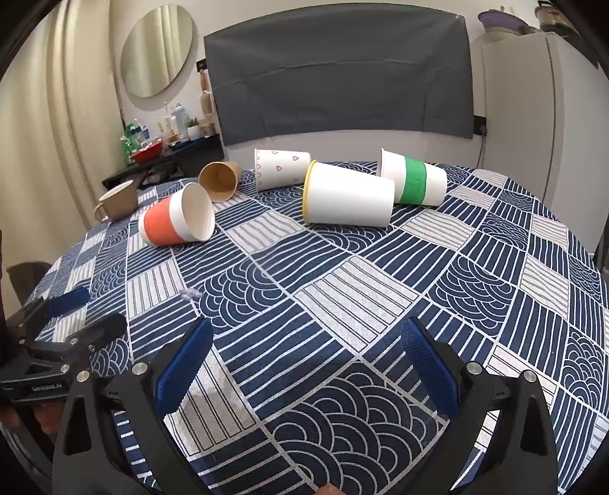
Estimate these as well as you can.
Operator: distance camera the heart-print cup at <282, 168>
Answer in inches.
Robot: 13.9 inches
Operator: Please give distance of the surface at <271, 362> from the beige mug at <118, 200>. Answer in inches.
Robot: 19.7 inches
Operator: Kindly provide the distance between the green-banded cup at <415, 182> and the brown cup at <220, 184>. Answer in inches.
Robot: 12.7 inches
